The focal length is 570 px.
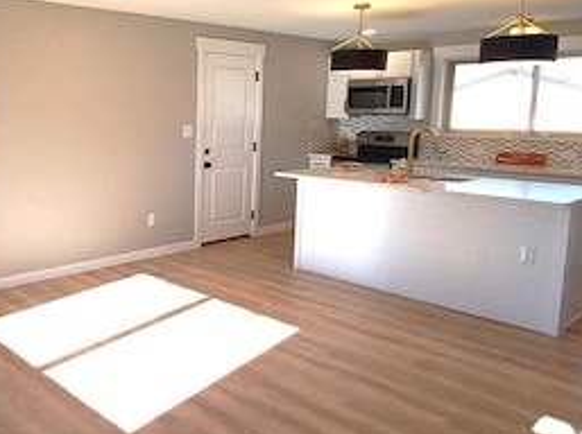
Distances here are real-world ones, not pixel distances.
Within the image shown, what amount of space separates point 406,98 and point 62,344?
15.4ft

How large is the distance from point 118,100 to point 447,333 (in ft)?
10.4

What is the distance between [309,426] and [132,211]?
3061mm

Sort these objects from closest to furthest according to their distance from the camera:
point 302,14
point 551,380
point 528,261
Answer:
point 551,380 < point 528,261 < point 302,14

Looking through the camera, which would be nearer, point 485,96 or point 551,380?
point 551,380

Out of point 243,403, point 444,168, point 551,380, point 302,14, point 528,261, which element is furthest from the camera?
point 444,168

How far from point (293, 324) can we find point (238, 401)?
114 cm

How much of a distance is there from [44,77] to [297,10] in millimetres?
2240

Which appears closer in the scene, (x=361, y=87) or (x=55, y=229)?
(x=55, y=229)

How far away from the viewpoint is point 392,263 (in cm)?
484

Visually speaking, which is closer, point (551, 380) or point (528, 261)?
point (551, 380)

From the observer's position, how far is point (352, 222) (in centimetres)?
501

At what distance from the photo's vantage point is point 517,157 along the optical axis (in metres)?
6.39

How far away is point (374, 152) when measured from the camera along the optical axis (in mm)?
7001

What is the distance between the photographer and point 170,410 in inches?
108

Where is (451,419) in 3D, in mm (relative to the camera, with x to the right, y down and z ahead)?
(691, 941, 2987)

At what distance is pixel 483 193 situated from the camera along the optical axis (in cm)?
430

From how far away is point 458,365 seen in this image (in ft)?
11.9

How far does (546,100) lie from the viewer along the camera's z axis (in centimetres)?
639

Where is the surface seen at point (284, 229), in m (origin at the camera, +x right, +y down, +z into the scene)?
(-0.17, 0.13, 7.03)

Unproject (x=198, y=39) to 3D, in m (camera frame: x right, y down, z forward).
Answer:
(-0.96, -1.77, 5.51)

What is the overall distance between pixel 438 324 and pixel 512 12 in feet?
9.51

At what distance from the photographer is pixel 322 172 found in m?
5.32
